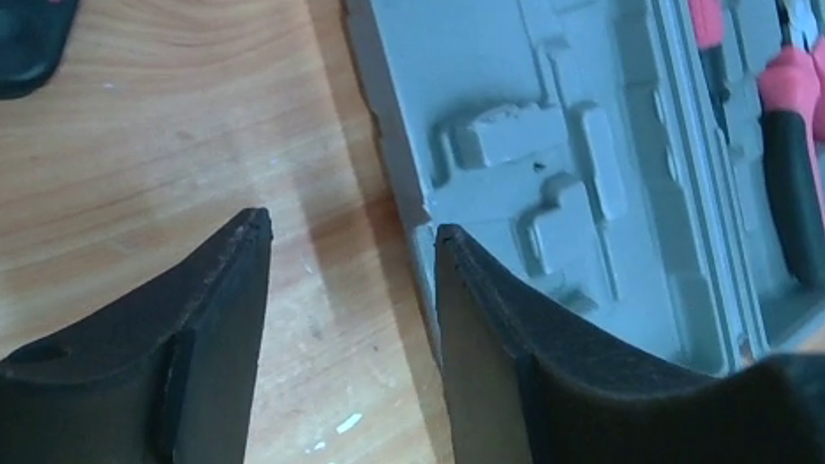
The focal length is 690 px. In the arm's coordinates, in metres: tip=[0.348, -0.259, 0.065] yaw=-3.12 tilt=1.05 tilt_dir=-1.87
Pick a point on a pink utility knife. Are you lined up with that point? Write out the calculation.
Pink utility knife: pixel (14, 14)
Going straight down, the gripper lands at: (259, 223)
Offset right in the image: about -0.067 m
Offset up in the image: about 0.044 m
Image right, in the arm's axes = (cos(yaw), sin(yaw)) = (cos(-3.12), sin(-3.12)) = (-1.000, -0.022)
Image up, in the arm's axes = (-sin(yaw), cos(yaw)) = (0.022, -1.000)
Move = offset right * image right + offset up * image up = -0.067 * (-1.000, -0.022) + 0.044 * (0.022, -1.000) = (0.068, -0.043) m
Goal = tip + move = (0.348, -0.259) + (0.068, -0.043) = (0.416, -0.302) m
Distance to move = sqrt(0.068^2 + (-0.043)^2) = 0.080 m
Lined up (within 0.02 m)? 0.080 >= 0.02, so no
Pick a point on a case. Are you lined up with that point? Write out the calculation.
Case: pixel (524, 37)
Going straight down, the gripper lands at: (259, 223)
Offset right in the image: about 0.091 m
Offset up in the image: about 0.065 m
Image right, in the arm's axes = (cos(yaw), sin(yaw)) = (cos(-3.12), sin(-3.12)) = (-1.000, -0.022)
Image up, in the arm's axes = (-sin(yaw), cos(yaw)) = (0.022, -1.000)
Move = offset right * image right + offset up * image up = 0.091 * (-1.000, -0.022) + 0.065 * (0.022, -1.000) = (-0.090, -0.067) m
Goal = tip + move = (0.348, -0.259) + (-0.090, -0.067) = (0.258, -0.326) m
Distance to move = sqrt((-0.090)^2 + (-0.067)^2) = 0.112 m
Lined up (within 0.02 m)? 0.112 >= 0.02, so no
